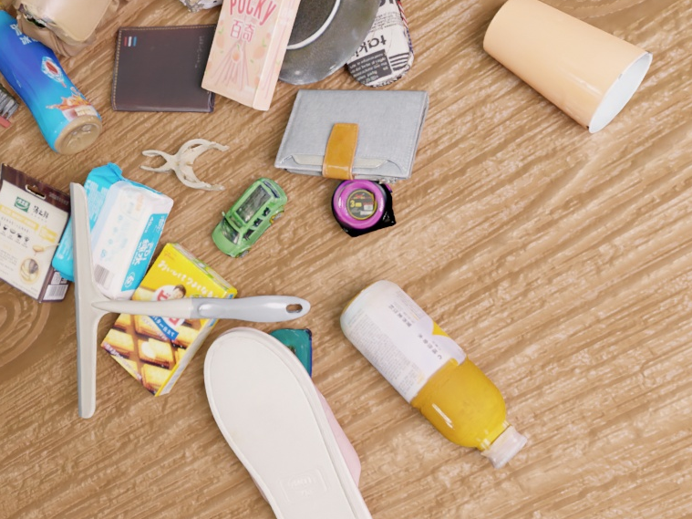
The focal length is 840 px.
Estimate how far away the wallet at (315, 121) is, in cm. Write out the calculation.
Opposite edges: (285, 126), (419, 138)
True span: about 12.7 cm
Span in pixels = sqrt((419 - 285)^2 + (138 - 126)^2) = 135 px
Distance from the camera = focal length * true span / span in pixels = 840 * 12.7 / 135 = 79.0 cm
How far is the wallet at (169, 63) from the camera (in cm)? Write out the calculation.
Opposite edges: (111, 95), (214, 95)
True span: about 11.3 cm
Span in pixels = 214 - 111 = 103 px
Distance from the camera = focal length * true span / span in pixels = 840 * 11.3 / 103 = 92.2 cm
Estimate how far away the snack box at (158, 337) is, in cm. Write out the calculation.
Opposite edges: (204, 263), (129, 373)
True span: about 14.0 cm
Span in pixels = sqrt((204 - 129)^2 + (373 - 263)^2) = 133 px
Distance from the camera = focal length * true span / span in pixels = 840 * 14.0 / 133 = 88.4 cm
